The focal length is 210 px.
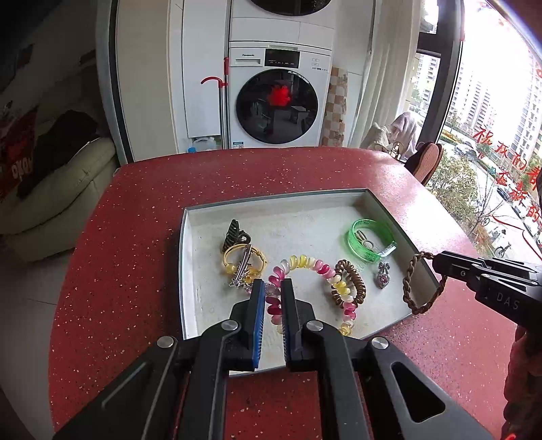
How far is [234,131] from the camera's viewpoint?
1.163m

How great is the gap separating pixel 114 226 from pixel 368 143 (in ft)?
3.284

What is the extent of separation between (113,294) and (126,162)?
100.4cm

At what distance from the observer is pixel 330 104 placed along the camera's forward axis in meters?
1.155

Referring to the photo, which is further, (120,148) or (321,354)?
(120,148)

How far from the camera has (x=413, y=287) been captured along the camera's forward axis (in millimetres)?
230

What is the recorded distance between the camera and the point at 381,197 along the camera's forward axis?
37.3 cm

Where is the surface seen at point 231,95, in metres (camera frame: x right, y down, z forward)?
(-0.234, -0.769, 0.990)

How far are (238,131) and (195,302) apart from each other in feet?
3.898

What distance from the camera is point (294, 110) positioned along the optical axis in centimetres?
110.5

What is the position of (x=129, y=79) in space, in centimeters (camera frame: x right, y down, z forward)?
(-63.5, -67.3, 57.1)

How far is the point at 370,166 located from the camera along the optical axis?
0.464 metres

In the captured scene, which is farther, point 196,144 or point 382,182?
point 196,144

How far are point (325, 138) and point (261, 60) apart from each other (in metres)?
0.701

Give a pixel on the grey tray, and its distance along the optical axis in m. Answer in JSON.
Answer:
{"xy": [185, 271], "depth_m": 0.211}

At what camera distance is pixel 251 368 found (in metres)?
0.063

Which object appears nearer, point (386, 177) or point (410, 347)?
point (410, 347)

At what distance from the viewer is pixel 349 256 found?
0.262 metres
